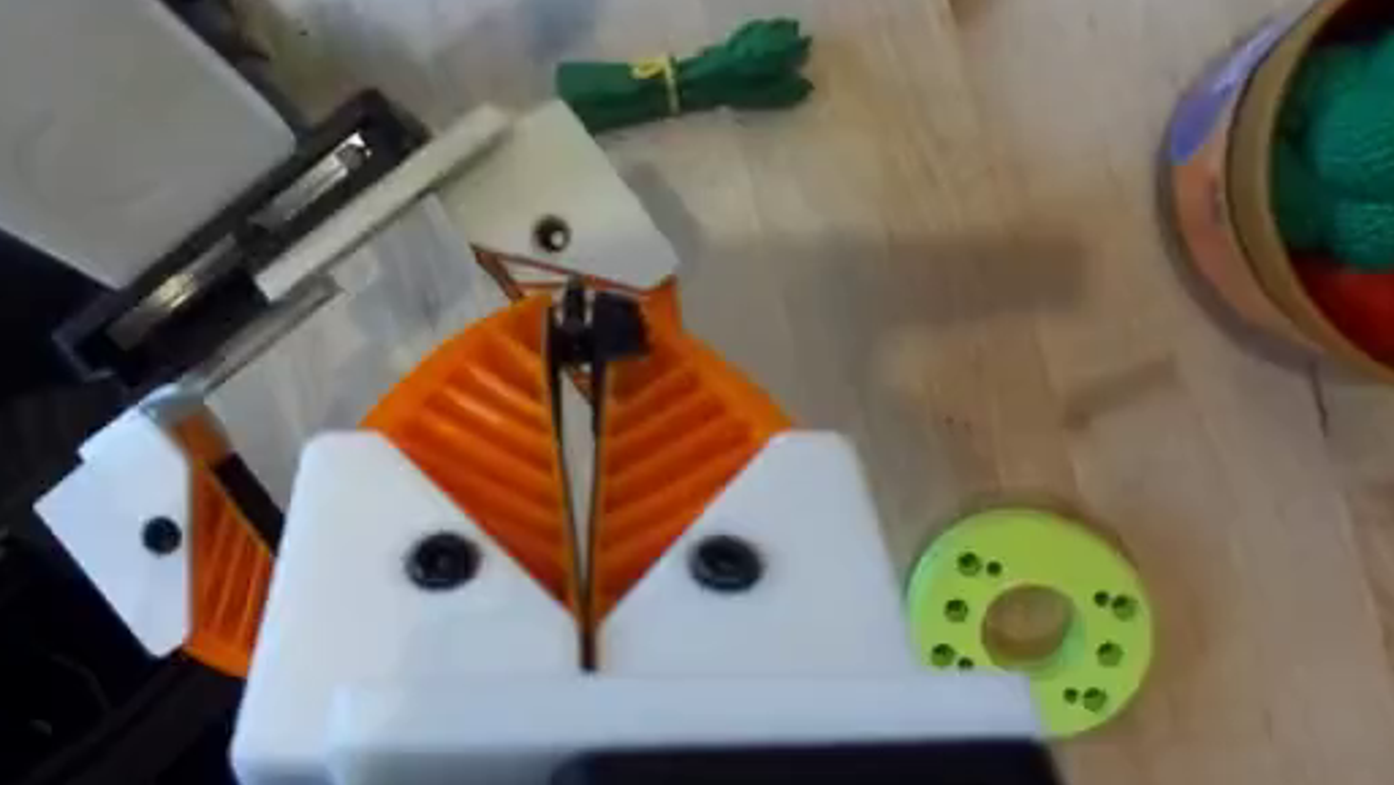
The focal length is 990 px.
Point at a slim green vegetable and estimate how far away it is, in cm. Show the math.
Location: (688, 69)
Endpoints: (559, 93), (809, 58)
Size in the image = sqrt((809 - 559)^2 + (93 - 58)^2) = 252 px
Actual size ≈ 10.1 cm
Distance = focal length * actual size / size in the image = 990 * 10.1 / 252 = 39.7 cm
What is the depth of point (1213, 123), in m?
0.335
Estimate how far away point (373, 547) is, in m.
0.139
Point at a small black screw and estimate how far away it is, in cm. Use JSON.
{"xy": [599, 330], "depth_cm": 17.9}
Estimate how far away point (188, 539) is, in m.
0.256
